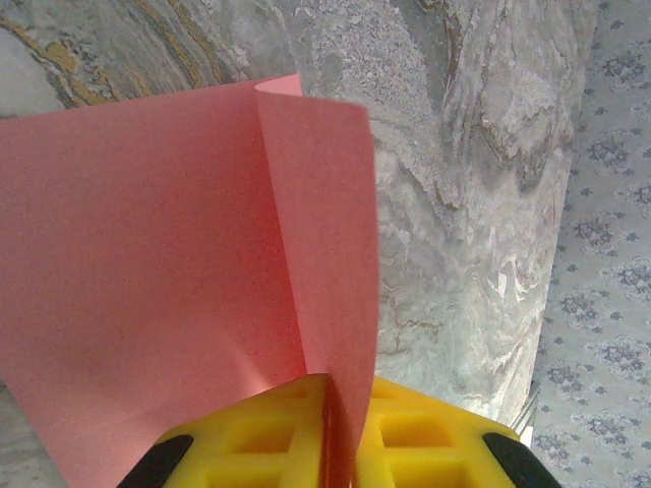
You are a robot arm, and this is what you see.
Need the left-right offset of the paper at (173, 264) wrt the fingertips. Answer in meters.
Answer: My estimate is 0.041 meters to the left.
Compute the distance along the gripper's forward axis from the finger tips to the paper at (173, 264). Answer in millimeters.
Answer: 19 millimeters.
